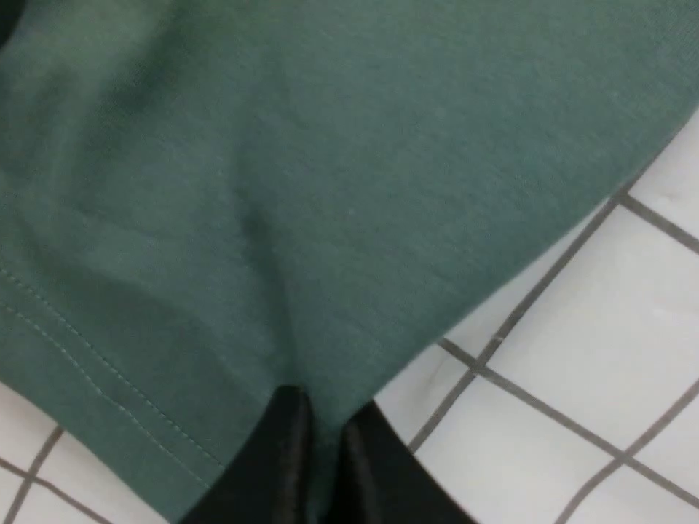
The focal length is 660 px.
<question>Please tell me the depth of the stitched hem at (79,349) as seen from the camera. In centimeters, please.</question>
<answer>About 14.8 cm from the camera.</answer>
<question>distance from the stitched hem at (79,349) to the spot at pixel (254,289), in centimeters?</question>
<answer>4.5 cm or so.</answer>
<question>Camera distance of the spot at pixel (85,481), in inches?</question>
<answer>Roughly 6.5 in.</answer>
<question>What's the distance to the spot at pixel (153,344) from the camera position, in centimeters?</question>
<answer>The spot at pixel (153,344) sits about 14.6 cm away.</answer>
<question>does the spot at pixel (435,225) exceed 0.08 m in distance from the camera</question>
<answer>Yep</answer>
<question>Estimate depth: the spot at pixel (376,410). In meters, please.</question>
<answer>It's roughly 0.104 m from the lens.</answer>
